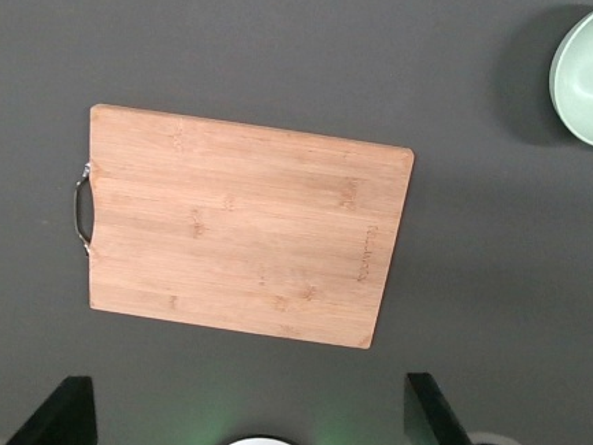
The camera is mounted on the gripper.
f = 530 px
Input: Depth-wise, the point at <108, 393> or the point at <489, 167>: which comes first?
Output: The point at <489, 167>.
Input: Compare the point at <592, 130> with the point at <366, 389>: which one is closer to the camera?
Output: The point at <592, 130>.
Input: Quick one: depth of the point at <343, 337>?
Output: Around 0.62 m.
Input: What's the straight distance from the point at <343, 337> over to the point at <366, 219>?
Output: Around 0.15 m.
Input: Estimate the camera's range to the point at <452, 312>.
Output: Around 0.61 m.
Input: Give me the depth of the point at <366, 219>.
Output: Around 0.56 m.
Input: For the log: distance between the point at <366, 389> and the point at <592, 130>?
Output: Around 0.38 m.
Input: Please estimate how far the point at <108, 393> lies from the point at <452, 312>.
Output: Around 0.44 m.
